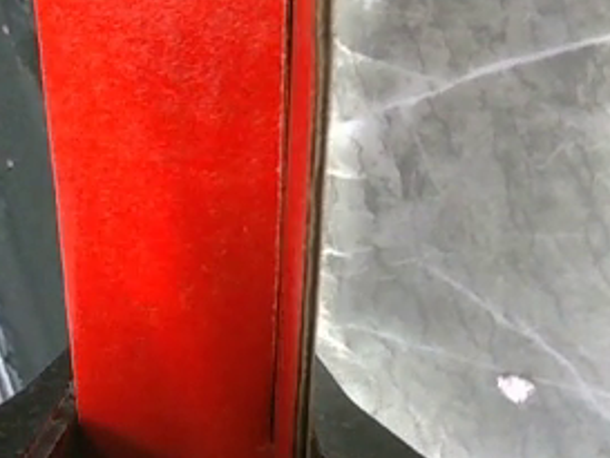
Query: Of the point at (240, 217) and the point at (550, 304), is the latter farther from the camera?
a: Yes b: No
Result: a
Query: How far from the camera would you say the point at (553, 197) is?
a: 22 centimetres b: 12 centimetres c: 82 centimetres d: 43 centimetres
Result: a
Query: Need the closer of the point at (365, 244) and the point at (141, 88) to the camera.
a: the point at (365, 244) b: the point at (141, 88)
Result: b
